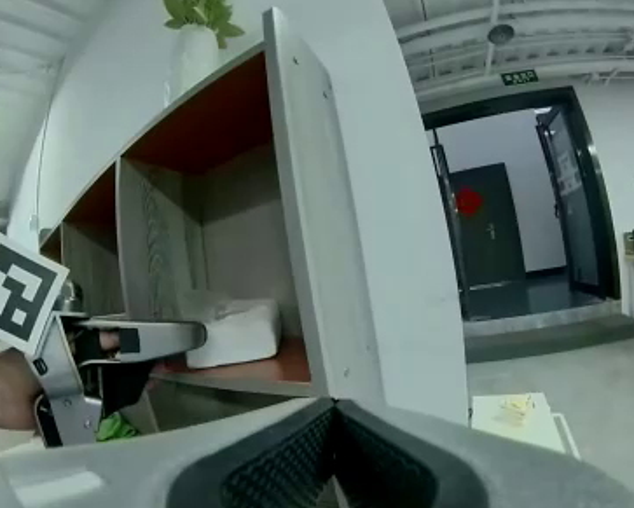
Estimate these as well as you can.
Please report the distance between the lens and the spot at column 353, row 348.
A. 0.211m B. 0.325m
A.
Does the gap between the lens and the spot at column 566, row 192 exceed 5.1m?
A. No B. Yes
A.
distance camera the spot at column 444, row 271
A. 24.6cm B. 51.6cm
A.
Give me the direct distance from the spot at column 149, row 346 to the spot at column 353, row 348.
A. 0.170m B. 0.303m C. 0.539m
A.
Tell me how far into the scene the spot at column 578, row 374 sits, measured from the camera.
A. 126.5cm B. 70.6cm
A.
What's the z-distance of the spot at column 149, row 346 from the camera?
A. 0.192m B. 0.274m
A.
